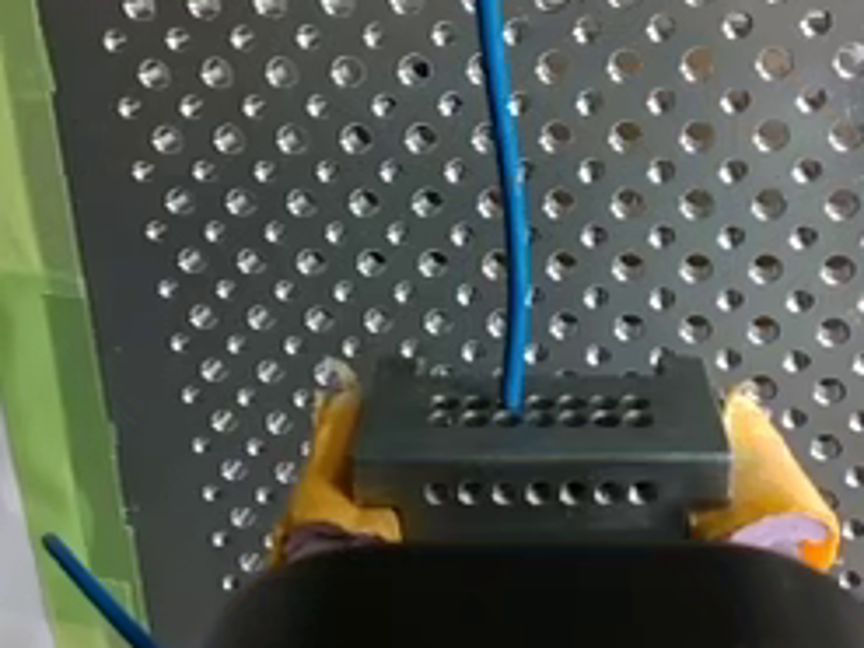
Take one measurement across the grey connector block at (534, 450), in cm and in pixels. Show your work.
Real size ≈ 4.0 cm
Edge pixels: (354, 455), (724, 446)
Apparent size = √((724 - 354)² + (455 - 446)²) = 370 px
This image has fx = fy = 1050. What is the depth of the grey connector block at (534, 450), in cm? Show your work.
Depth = focal length · real size / apparent size = 1050 · 4.0 / 370 = 11.4 cm
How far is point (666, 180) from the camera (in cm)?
30.3
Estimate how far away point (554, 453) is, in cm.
11.3
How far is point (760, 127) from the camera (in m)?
0.294
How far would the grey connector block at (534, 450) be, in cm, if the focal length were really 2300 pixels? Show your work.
Depth = focal length · real size / apparent size = 2300 · 4.0 / 370 = 24.9 cm
